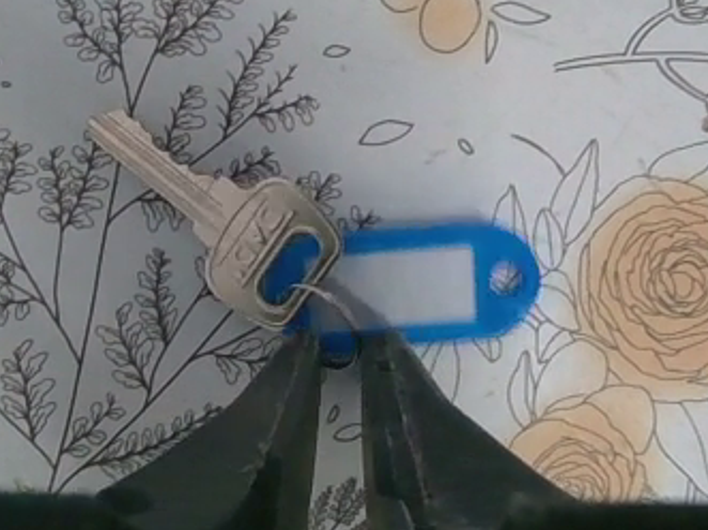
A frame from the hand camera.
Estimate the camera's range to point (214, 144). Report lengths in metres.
about 0.154 meters
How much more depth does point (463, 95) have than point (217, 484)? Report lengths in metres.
about 0.072 meters
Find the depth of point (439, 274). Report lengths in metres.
about 0.152 meters
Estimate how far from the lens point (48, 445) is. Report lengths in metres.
about 0.155 meters
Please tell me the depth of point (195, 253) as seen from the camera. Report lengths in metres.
about 0.154 meters
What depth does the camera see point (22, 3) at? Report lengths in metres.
about 0.154 meters
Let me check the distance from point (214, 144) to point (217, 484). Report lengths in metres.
about 0.086 meters
